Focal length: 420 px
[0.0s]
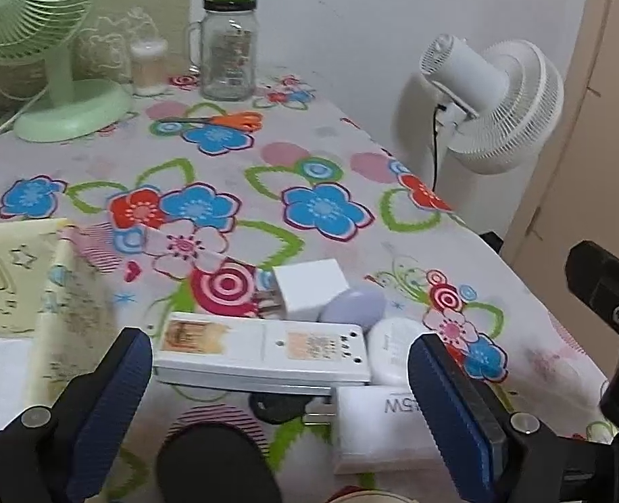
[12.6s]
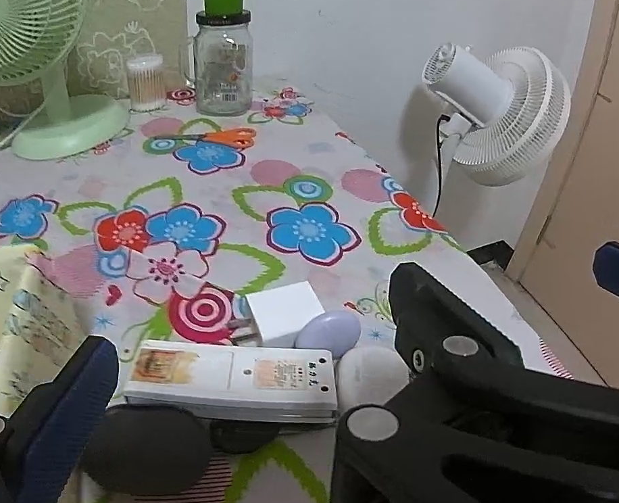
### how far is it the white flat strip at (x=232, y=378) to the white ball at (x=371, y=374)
~3.2 inches

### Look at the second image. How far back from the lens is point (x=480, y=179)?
~28.7 inches

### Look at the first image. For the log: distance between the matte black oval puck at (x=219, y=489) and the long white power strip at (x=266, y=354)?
~3.2 inches

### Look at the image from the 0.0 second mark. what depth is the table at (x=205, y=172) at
~15.6 inches

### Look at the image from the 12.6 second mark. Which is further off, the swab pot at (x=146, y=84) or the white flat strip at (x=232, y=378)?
the swab pot

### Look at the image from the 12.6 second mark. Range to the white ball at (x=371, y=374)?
~9.4 inches

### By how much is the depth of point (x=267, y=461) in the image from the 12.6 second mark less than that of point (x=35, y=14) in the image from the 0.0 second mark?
3.2 inches

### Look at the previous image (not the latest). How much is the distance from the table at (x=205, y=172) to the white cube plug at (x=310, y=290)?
~7.7 inches

